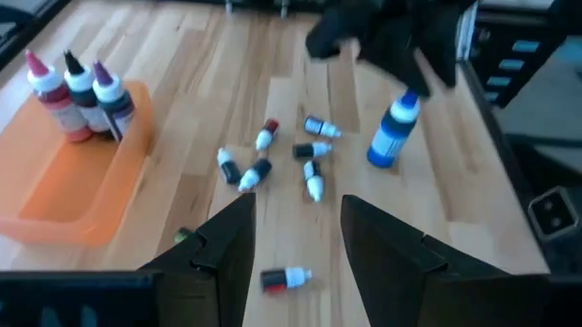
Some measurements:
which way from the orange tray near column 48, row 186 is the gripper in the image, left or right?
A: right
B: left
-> A
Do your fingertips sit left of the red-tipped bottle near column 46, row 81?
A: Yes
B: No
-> B
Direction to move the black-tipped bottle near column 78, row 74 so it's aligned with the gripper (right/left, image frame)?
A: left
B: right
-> B
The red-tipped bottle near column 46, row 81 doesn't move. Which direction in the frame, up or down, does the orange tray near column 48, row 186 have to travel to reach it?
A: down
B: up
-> B
